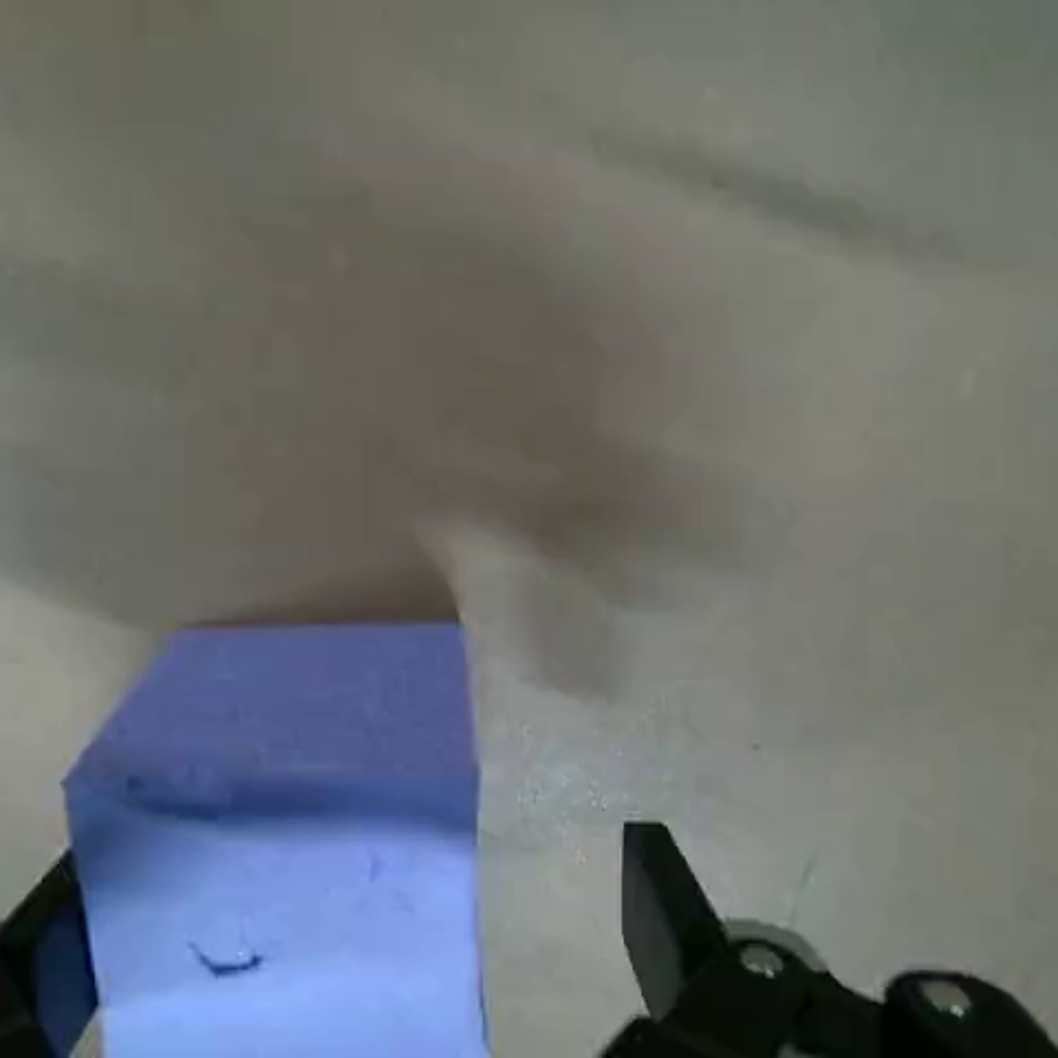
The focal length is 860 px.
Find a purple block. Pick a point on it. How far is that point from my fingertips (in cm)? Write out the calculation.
Where the fingertips would meet: at (386, 832), depth ≈ 15.6 cm
Purple block: at (276, 799), depth ≈ 11.3 cm
Ahead = object depth − fingertip depth = 11.3 − 15.6 = -4.3 cm
Right of the fingertips ≈ -1.2 cm
Down from the fingertips ≈ -1.9 cm
Straight-line distance = √(ahead² + right² + down²) = √((-4.3)² + (-1.2)² + (-1.9)²) = 4.9 cm
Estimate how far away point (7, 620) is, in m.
0.177
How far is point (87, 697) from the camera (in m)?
0.182
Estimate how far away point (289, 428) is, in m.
0.168
